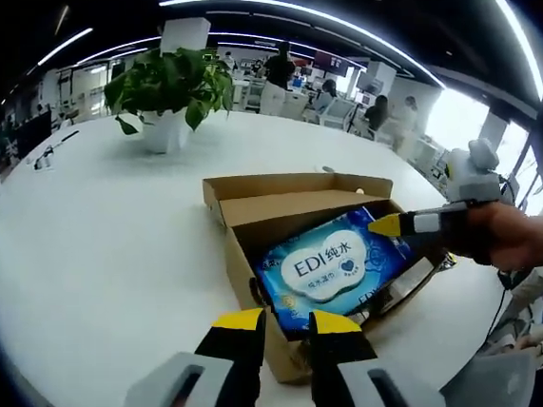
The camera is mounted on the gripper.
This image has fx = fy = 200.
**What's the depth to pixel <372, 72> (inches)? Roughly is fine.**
164

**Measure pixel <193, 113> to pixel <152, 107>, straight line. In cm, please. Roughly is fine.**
11

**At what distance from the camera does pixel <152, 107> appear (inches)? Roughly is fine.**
14

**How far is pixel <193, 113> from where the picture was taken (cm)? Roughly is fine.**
38

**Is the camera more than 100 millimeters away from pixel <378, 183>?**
Yes

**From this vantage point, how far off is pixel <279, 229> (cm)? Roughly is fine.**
23

